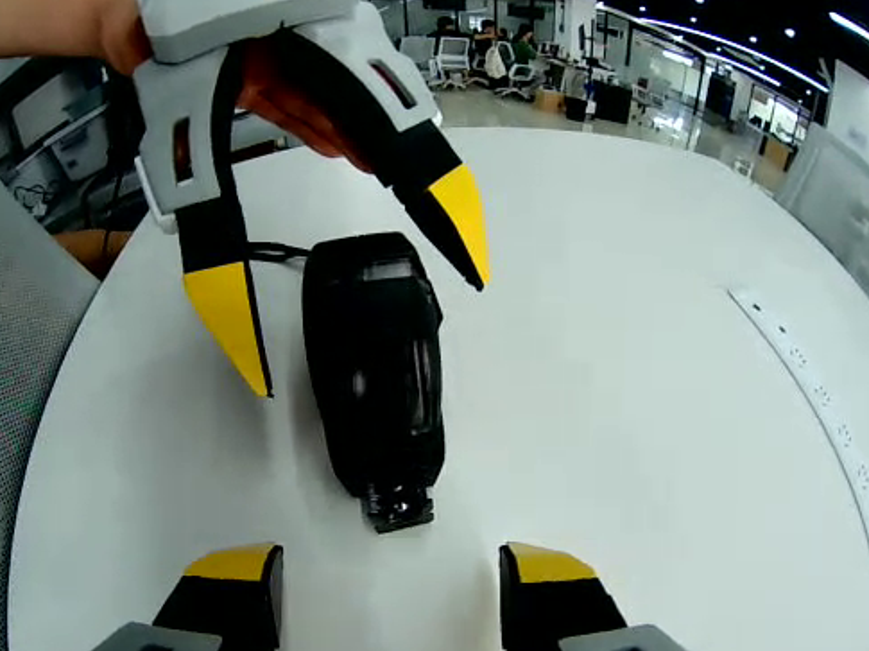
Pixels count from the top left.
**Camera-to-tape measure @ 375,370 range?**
121 millimetres

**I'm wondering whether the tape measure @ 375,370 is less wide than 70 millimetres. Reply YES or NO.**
YES

